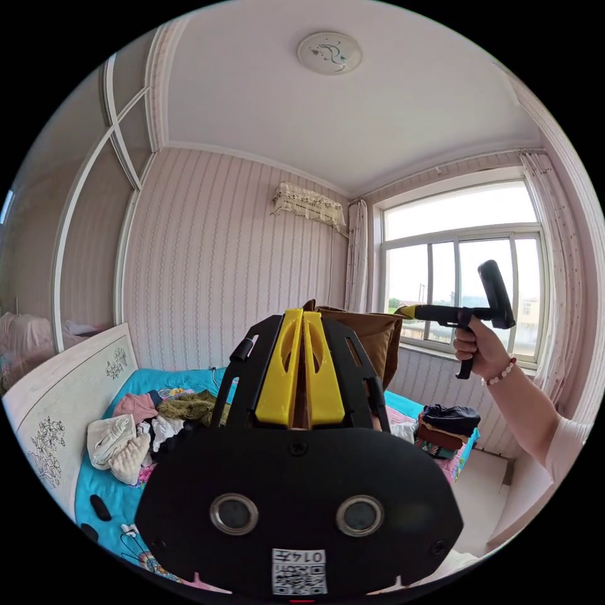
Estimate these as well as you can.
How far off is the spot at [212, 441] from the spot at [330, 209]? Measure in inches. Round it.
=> ~94in.
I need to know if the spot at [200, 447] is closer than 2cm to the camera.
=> No.
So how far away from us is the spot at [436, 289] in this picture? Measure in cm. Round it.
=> ~164cm.
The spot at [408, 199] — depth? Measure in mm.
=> ~1849mm.
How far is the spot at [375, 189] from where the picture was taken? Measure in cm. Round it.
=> ~209cm.
